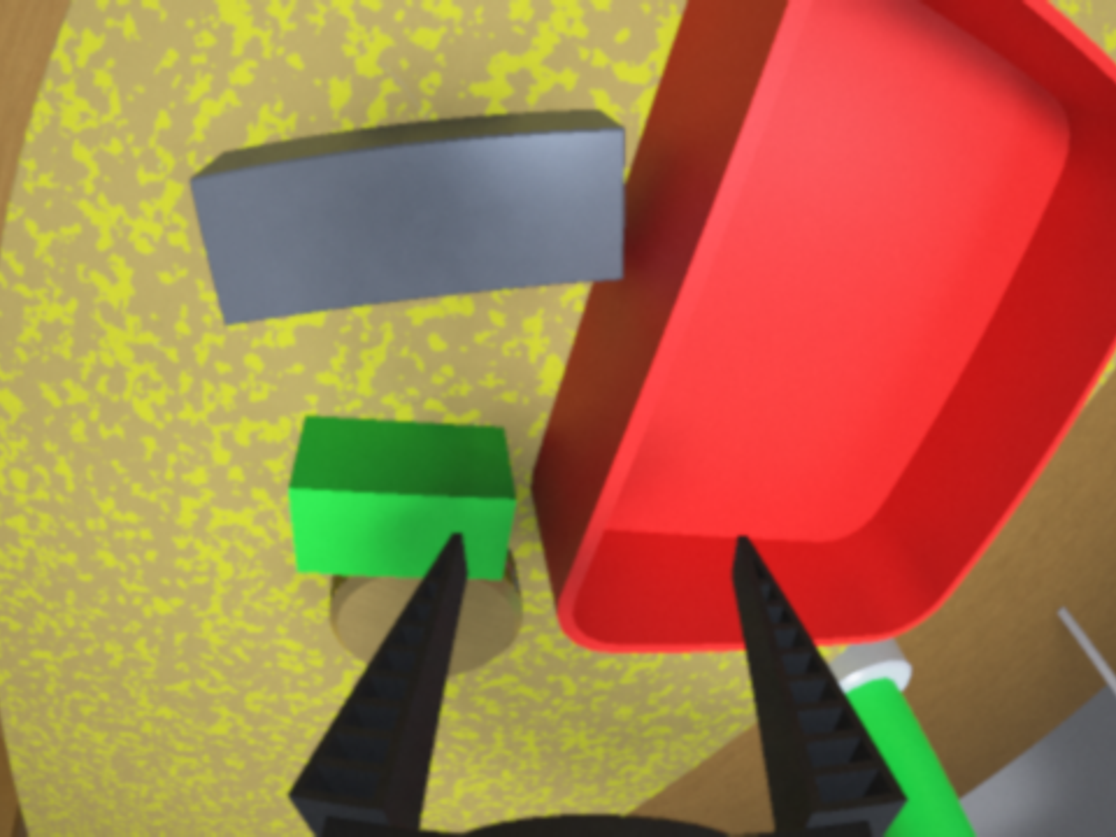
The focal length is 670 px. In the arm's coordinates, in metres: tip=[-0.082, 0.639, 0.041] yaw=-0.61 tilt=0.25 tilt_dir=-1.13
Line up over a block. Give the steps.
Block: at (398, 496)
Going straight down, the gripper lands at: (551, 387)
Error right in the image ≈ -0.058 m
Error up in the image ≈ -0.008 m
Image right, in the arm's axes = (cos(yaw), sin(yaw)) = (cos(-0.61), sin(-0.61)) = (0.820, -0.573)
Image up, in the arm's axes = (-sin(yaw), cos(yaw)) = (0.573, 0.820)
Move = error right * image right + error up * image up = -0.058 * (0.820, -0.573) + (-0.008) * (0.573, 0.820) = (-0.052, 0.027) m
Target = tip + move = (-0.082, 0.639) + (-0.052, 0.027) = (-0.134, 0.666) m
Distance to move = sqrt((-0.052)^2 + 0.027^2) = 0.059 m
Lined up already (within 0.02 m)? 0.059 >= 0.02, so no
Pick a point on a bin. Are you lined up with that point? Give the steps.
Bin: at (845, 312)
Going straight down, the gripper lands at: (551, 387)
Error right in the image ≈ 0.121 m
Error up in the image ≈ 0.022 m
Image right, in the arm's axes = (cos(yaw), sin(yaw)) = (cos(-0.61), sin(-0.61)) = (0.820, -0.573)
Image up, in the arm's axes = (-sin(yaw), cos(yaw)) = (0.573, 0.820)
Move = error right * image right + error up * image up = 0.121 * (0.820, -0.573) + 0.022 * (0.573, 0.820) = (0.112, -0.051) m
Target = tip + move = (-0.082, 0.639) + (0.112, -0.051) = (0.030, 0.588) m
Distance to move = sqrt(0.112^2 + (-0.051)^2) = 0.123 m
Lined up (within 0.02 m)? 0.123 >= 0.02, so no
